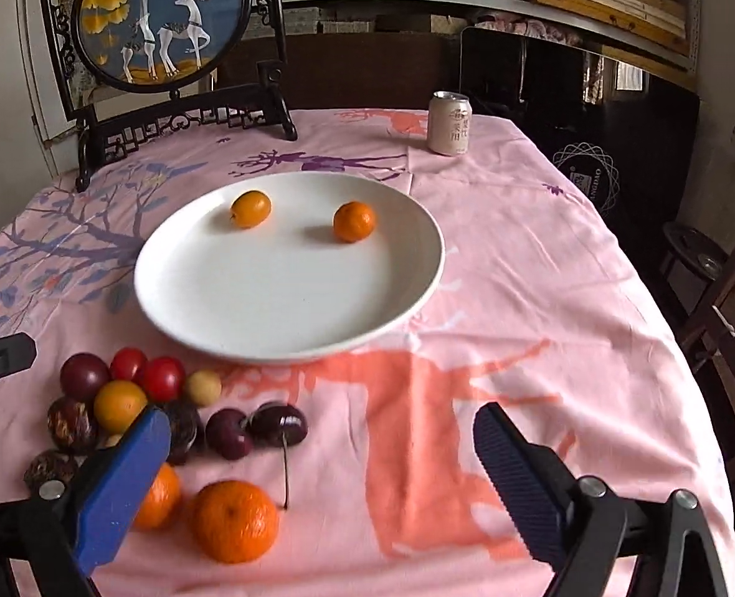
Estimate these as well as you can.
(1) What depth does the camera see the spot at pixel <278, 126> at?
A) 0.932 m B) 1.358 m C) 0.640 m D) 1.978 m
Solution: C
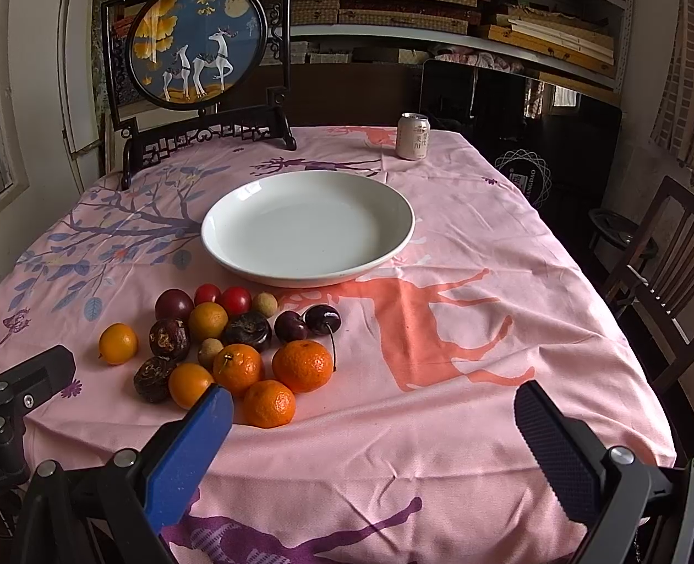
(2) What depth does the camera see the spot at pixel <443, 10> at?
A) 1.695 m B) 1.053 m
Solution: B
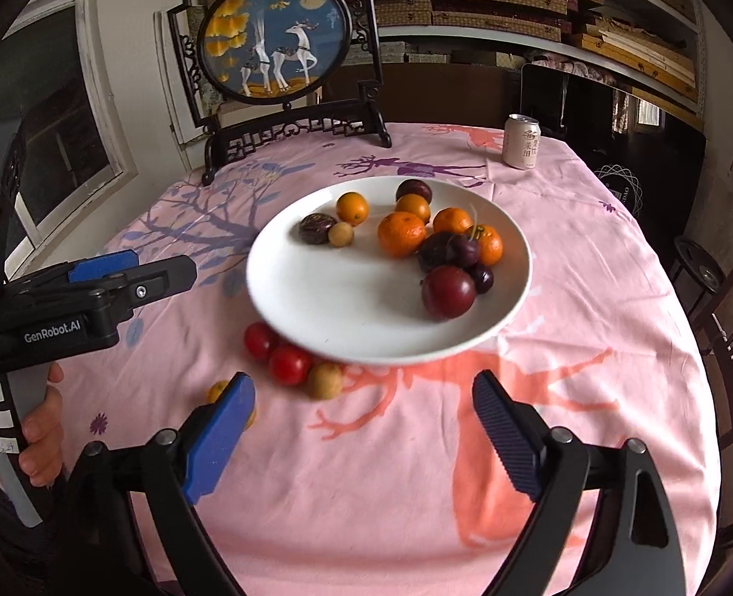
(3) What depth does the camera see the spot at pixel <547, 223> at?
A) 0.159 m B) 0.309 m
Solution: B
